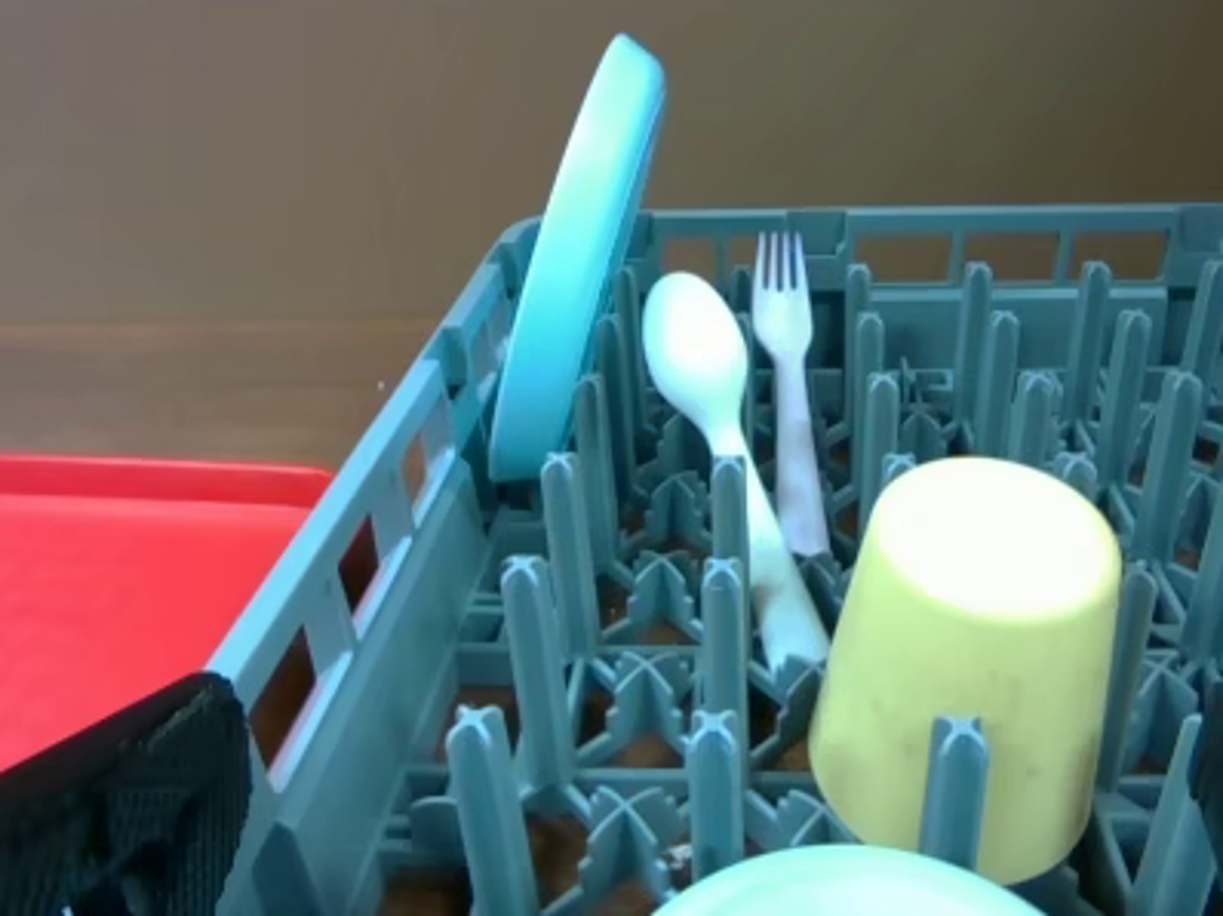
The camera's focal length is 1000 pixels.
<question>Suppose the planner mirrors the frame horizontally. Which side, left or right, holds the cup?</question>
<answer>left</answer>
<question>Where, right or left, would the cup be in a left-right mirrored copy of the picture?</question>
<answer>left</answer>
